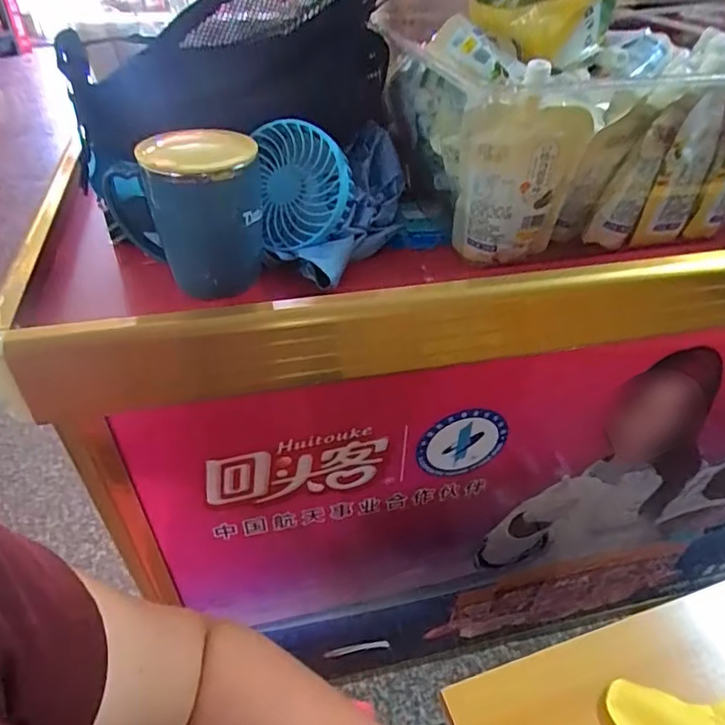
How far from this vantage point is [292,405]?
438 mm

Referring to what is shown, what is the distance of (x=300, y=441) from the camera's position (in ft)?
1.547

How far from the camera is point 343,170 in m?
0.433

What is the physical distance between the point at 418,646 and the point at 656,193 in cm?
67.6

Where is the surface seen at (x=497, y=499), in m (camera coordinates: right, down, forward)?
(0.147, 0.149, 0.601)

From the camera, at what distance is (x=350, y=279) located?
0.433 metres

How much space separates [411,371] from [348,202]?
0.474 feet

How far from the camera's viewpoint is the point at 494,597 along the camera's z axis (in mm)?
760

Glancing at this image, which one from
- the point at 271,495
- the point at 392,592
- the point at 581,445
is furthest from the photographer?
the point at 392,592

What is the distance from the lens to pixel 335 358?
1.317 ft

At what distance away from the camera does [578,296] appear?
1.368 ft

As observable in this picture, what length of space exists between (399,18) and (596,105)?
8.82 inches

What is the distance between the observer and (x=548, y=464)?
580 mm

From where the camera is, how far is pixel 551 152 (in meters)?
0.397

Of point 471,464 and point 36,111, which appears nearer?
point 471,464

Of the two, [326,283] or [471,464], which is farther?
[471,464]

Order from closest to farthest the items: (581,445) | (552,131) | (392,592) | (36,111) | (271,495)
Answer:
(552,131), (271,495), (581,445), (392,592), (36,111)

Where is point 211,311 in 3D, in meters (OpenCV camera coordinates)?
(-0.101, -0.034, 0.371)

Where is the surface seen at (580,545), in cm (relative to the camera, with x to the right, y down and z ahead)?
(28.4, 23.9, 72.0)

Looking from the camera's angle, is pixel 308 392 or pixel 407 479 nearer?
pixel 308 392

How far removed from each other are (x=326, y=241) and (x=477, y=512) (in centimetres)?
34.8

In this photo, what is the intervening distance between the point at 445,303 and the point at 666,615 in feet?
0.992

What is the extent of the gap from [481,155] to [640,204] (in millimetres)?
151
